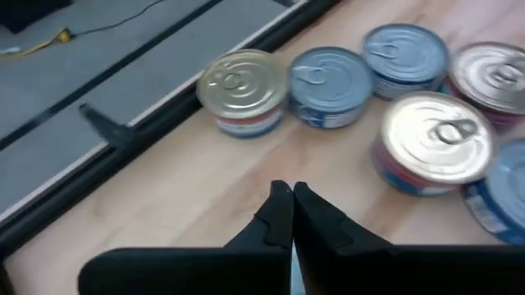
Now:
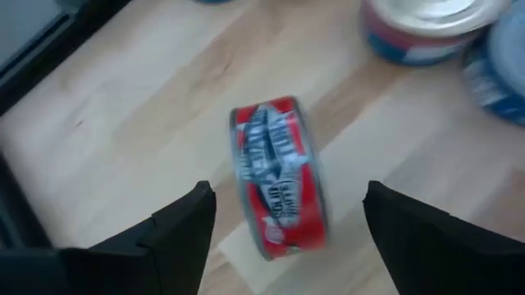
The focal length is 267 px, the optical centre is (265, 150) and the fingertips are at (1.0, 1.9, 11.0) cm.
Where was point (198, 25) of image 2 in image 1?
[231, 157]
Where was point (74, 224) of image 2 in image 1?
out of view
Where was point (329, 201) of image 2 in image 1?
out of view
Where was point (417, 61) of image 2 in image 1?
[429, 195]
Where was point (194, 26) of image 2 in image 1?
[228, 158]
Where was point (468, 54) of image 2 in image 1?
[468, 187]
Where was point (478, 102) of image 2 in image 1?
[487, 227]
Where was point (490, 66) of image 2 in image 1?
[490, 203]
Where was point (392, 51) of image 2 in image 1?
[408, 187]
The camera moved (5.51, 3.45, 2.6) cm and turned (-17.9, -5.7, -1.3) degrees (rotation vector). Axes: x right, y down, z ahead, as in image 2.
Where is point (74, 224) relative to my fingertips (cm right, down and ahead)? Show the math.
In image 1: out of view, so can't triangulate
Depth by eye ≈ 21.5 cm
Right of the camera ≈ -15.6 cm
Down from the camera ≈ 6.1 cm
From the fingertips = (right, down, depth) − fingertips = (-15.6, 6.1, 21.5) − (1.0, 1.9, 11.0) = (-16.6, 4.2, 10.5) cm
Between the fingers? no
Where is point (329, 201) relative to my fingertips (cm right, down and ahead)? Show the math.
In image 1: out of view, so can't triangulate
Depth by eye ≈ 18.8 cm
Right of the camera = (x − centre x) × depth / focal length = (329 − 265) × 18.8 / 267 = 4.5 cm
Down from the camera = (y − centre y) × depth / focal length = (201 − 150) × 18.8 / 267 = 3.6 cm
From the fingertips = (right, down, depth) − fingertips = (4.5, 3.6, 18.8) − (1.0, 1.9, 11.0) = (3.5, 1.7, 7.8) cm
Between the fingers? no
